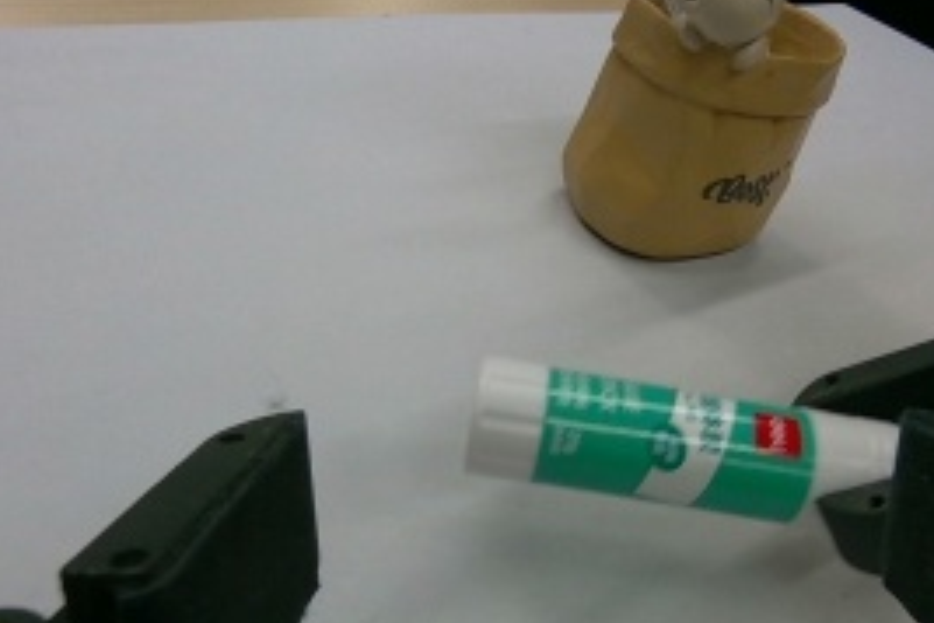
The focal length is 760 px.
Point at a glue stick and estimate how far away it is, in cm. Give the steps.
Position in the image: (638, 442)
Opposite edges: (477, 413), (877, 479)
Apparent size = √((877 − 477)² + (479 − 413)²) = 405 px
Actual size ≈ 8.3 cm
Distance = focal length × actual size / apparent size = 760 × 8.3 / 405 = 15.6 cm
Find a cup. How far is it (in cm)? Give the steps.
Position in the image: (701, 138)
Opposite edges: (600, 78), (791, 166)
Apparent size = √((791 − 600)² + (166 − 78)²) = 210 px
Actual size ≈ 7.4 cm
Distance = focal length × actual size / apparent size = 760 × 7.4 / 210 = 26.8 cm
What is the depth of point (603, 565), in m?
0.182
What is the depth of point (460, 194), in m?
0.289
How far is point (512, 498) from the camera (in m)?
0.191
